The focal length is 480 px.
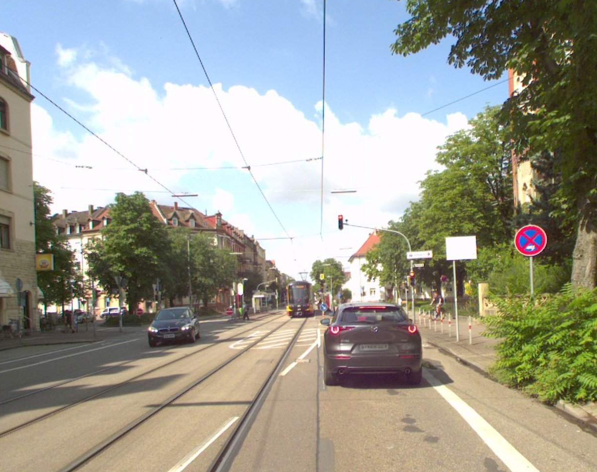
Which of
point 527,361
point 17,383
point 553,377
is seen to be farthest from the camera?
point 17,383

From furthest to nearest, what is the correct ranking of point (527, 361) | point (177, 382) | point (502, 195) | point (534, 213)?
point (502, 195), point (534, 213), point (177, 382), point (527, 361)

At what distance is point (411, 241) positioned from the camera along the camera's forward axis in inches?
1765

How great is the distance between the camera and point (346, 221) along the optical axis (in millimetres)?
28204

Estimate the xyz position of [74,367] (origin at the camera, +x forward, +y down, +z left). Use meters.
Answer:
(13.74, 3.71, 6.22)

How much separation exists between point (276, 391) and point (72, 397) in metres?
3.67

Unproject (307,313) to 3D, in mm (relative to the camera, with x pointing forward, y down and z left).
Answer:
(45040, 7374, -993)

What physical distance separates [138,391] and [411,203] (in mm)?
49648

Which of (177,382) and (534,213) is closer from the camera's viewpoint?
(177,382)

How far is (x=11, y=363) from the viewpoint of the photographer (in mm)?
17394

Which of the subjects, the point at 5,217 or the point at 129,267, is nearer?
the point at 5,217

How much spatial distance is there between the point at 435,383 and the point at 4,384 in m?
9.60

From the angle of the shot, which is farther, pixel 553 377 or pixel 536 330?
pixel 536 330

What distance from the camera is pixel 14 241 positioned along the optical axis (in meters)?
30.7

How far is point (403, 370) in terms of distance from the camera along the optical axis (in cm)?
834

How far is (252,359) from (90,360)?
20.0ft

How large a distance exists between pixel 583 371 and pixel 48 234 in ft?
138

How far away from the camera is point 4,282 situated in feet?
91.9

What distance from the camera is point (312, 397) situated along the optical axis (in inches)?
301

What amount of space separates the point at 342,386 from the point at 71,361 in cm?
1119

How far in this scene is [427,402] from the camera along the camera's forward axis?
670 centimetres

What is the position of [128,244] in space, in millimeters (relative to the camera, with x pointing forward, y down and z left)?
(48389, 1095, 16196)

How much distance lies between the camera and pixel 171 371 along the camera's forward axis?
36.9 feet
